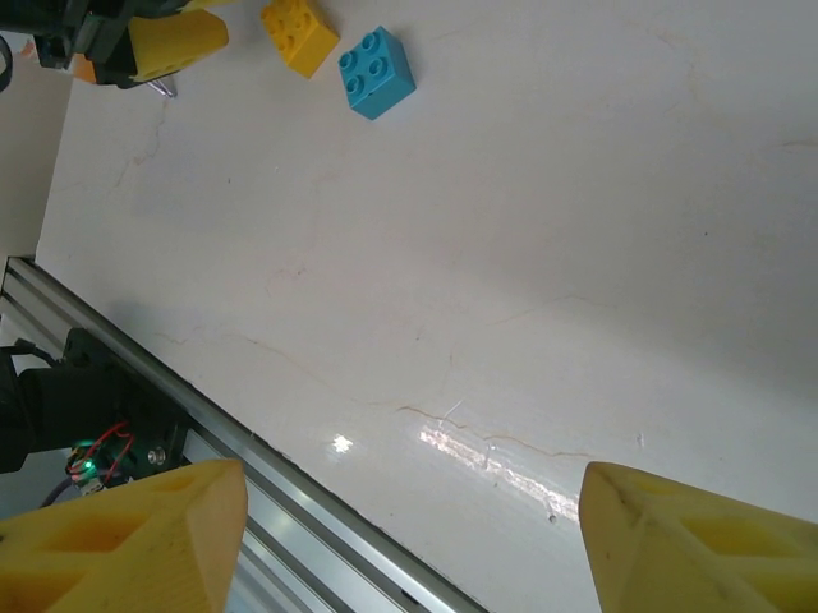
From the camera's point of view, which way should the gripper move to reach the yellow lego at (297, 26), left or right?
left
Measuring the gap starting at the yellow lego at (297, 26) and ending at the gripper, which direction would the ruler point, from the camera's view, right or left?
right
